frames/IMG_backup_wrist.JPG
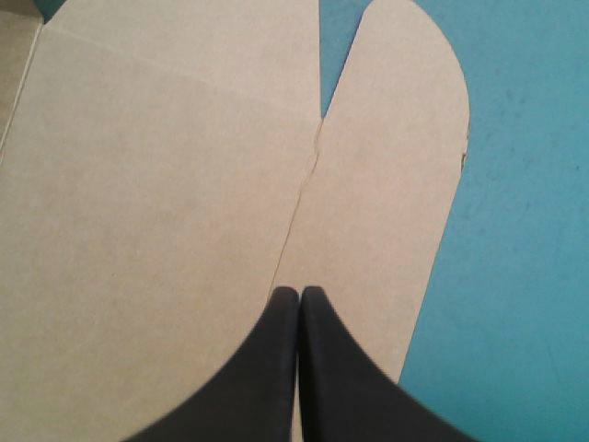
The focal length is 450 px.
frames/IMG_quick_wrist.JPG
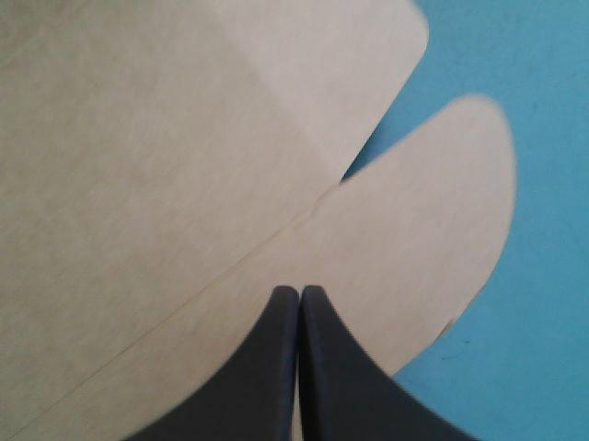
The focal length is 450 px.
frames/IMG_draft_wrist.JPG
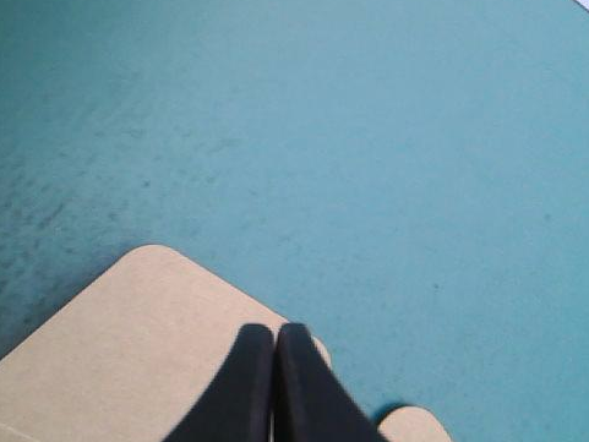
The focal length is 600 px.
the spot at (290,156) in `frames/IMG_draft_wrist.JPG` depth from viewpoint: 0.32 m
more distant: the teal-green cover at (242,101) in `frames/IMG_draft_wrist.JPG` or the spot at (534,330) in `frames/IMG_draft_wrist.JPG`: the spot at (534,330) in `frames/IMG_draft_wrist.JPG`
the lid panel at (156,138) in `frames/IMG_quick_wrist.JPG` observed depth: 0.30 m
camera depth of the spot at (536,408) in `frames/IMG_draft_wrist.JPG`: 0.36 m
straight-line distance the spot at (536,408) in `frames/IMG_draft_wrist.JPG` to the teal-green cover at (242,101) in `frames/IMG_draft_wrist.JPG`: 0.24 m
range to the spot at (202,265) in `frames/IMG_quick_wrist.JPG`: 0.29 m
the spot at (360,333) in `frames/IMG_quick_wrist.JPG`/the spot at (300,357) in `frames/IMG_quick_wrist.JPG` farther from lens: the spot at (360,333) in `frames/IMG_quick_wrist.JPG`
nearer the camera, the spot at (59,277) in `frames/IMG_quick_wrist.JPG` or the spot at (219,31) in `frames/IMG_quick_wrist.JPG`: the spot at (59,277) in `frames/IMG_quick_wrist.JPG`
